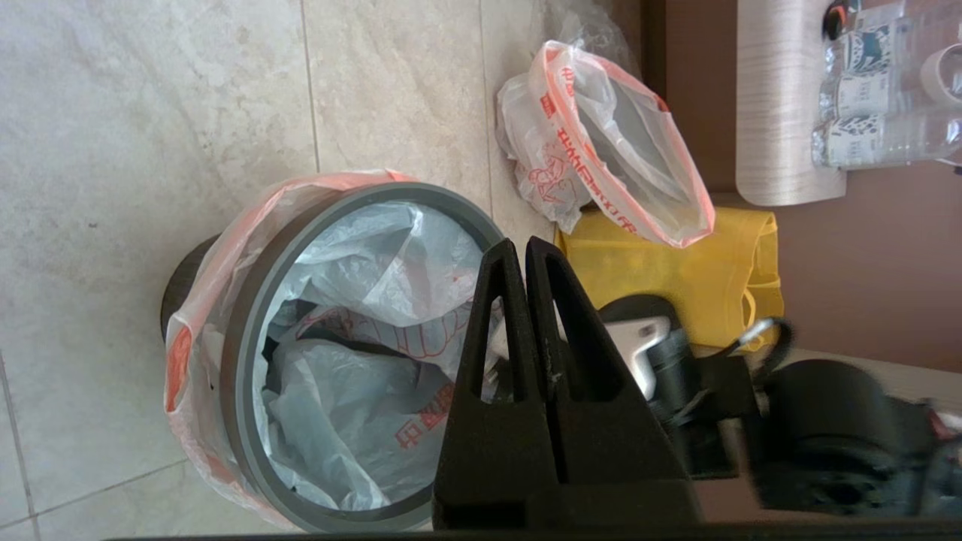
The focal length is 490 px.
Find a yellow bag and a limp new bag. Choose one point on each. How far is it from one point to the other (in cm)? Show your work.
Yellow bag: at (716, 276), depth ~ 74.5 cm
Limp new bag: at (589, 136), depth ~ 75.9 cm
Offset in the image plane ~ 29.1 cm
Depth offset = 75.9 - 74.5 = 1.4 cm
Total distance = sqrt(offset in the image plane**2 + depth offset**2) = sqrt(29.1**2 + 1.4**2) = 29.1 cm
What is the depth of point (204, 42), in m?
0.513
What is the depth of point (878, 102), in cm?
68.5
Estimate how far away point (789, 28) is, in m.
0.633
